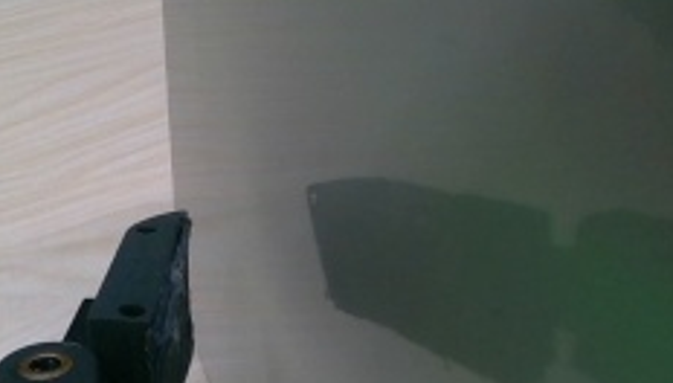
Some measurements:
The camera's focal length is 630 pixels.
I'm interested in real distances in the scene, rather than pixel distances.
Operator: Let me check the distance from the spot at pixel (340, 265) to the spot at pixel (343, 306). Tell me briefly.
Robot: Best guess: 6 mm.
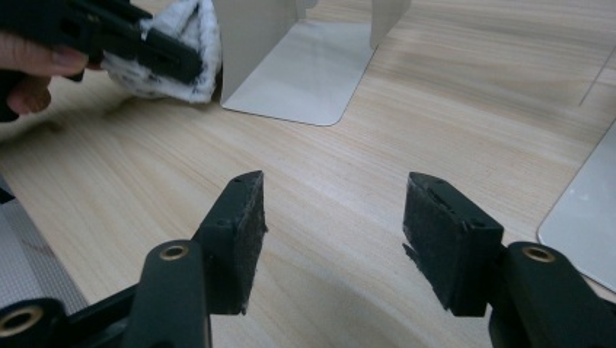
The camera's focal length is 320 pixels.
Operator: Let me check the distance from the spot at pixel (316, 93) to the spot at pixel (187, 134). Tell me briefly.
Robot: Best guess: 92 mm.
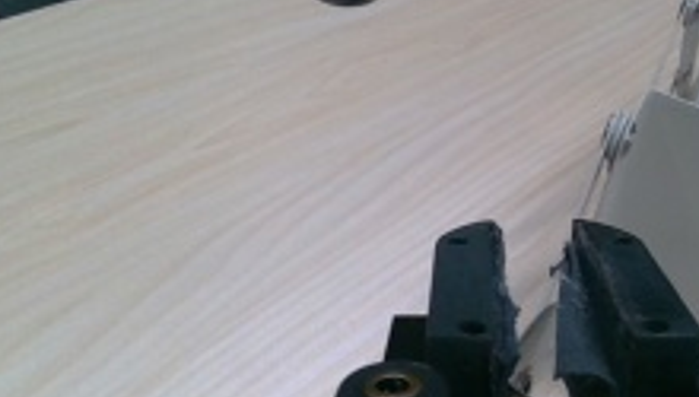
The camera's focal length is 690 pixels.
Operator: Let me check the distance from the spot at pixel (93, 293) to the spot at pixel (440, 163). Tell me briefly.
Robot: Best guess: 179 mm.
